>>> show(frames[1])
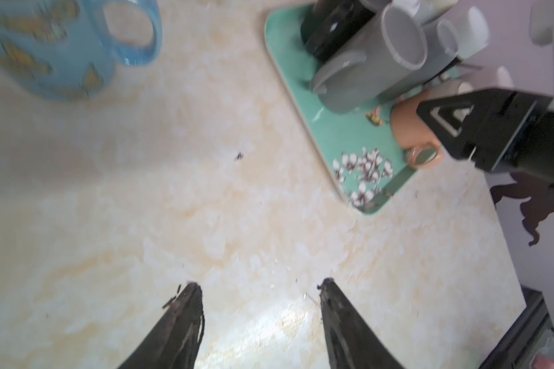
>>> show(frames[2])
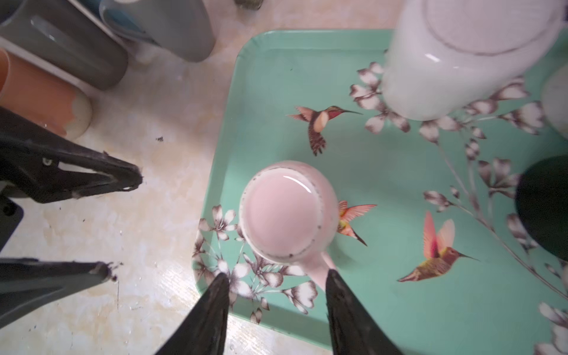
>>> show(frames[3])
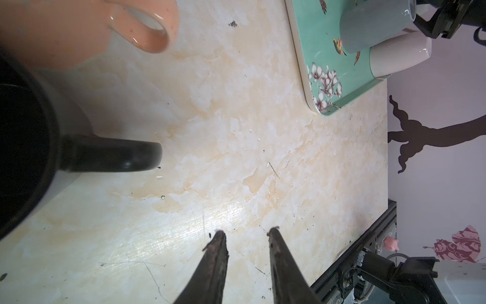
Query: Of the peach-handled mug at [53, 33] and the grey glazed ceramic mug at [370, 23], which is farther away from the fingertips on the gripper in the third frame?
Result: grey glazed ceramic mug
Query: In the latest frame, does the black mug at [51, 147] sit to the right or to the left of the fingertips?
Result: left
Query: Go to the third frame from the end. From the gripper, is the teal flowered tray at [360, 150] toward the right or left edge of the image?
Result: right
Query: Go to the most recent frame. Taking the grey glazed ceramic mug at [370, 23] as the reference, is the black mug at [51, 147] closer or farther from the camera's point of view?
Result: closer
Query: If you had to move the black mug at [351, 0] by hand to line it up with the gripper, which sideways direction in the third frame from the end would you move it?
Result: left
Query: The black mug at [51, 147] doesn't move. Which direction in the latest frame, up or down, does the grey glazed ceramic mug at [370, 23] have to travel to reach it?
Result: down
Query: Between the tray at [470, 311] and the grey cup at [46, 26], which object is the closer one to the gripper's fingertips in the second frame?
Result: tray
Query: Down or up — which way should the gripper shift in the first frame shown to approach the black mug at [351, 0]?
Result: up
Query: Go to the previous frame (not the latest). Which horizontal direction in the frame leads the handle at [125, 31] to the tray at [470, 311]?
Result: right
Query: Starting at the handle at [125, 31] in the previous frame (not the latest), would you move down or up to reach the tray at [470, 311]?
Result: down
